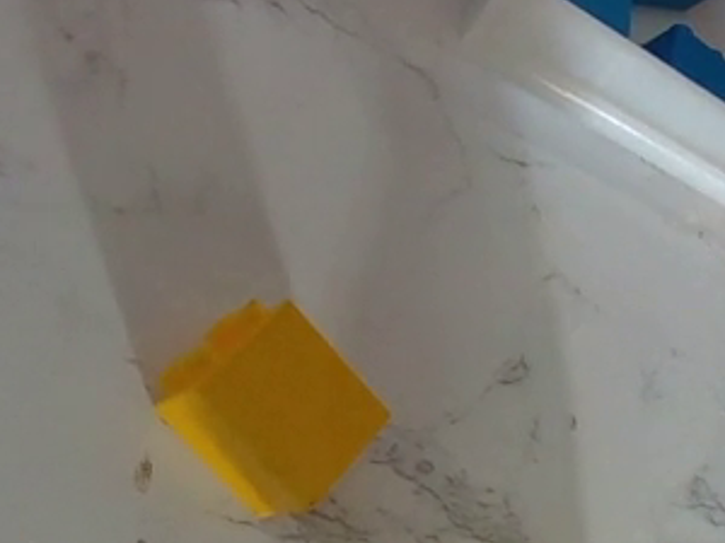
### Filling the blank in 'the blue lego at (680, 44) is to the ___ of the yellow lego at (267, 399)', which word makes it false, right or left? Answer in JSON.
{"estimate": "left"}

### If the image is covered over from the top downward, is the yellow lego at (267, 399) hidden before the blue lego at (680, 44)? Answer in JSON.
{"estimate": "no"}

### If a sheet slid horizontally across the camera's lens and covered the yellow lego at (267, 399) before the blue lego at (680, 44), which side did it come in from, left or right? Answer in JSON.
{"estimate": "left"}

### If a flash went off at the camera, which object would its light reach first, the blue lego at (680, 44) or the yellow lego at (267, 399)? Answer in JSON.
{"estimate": "the yellow lego"}

